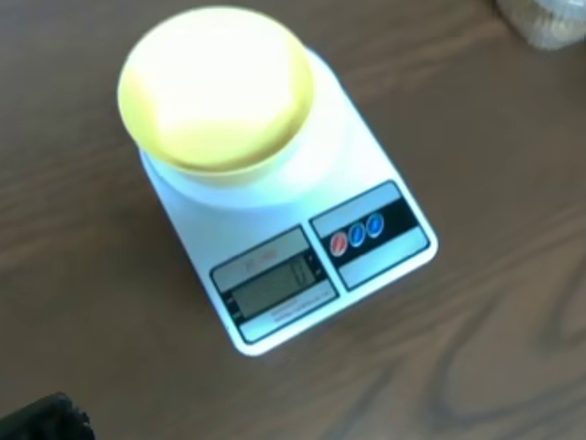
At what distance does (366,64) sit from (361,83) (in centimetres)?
2.0

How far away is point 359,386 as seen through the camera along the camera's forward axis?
1.190 ft

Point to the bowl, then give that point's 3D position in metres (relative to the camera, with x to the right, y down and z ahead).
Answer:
(215, 90), at (-0.051, -0.088, 0.402)

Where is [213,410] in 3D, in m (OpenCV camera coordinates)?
(-0.048, 0.119, 0.361)

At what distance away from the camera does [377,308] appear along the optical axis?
1.254 feet

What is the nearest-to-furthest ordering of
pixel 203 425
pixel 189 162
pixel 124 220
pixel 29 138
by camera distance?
pixel 203 425 < pixel 189 162 < pixel 124 220 < pixel 29 138

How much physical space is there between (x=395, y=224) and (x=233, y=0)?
9.54 inches

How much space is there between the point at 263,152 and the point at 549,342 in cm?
23.2

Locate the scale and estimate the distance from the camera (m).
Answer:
[324,252], 0.380 m

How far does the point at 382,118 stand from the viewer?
441mm

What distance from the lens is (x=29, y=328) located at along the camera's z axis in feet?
1.262

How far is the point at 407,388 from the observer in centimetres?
36.1

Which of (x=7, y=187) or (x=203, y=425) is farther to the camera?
(x=7, y=187)

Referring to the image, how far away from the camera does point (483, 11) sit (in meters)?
0.482

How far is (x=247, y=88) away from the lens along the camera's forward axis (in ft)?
1.314

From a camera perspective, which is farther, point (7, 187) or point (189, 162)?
point (7, 187)

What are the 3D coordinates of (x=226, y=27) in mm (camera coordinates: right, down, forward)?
(-42, -125, 383)

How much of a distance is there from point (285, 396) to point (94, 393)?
11.8 cm

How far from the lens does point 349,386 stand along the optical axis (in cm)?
36.3
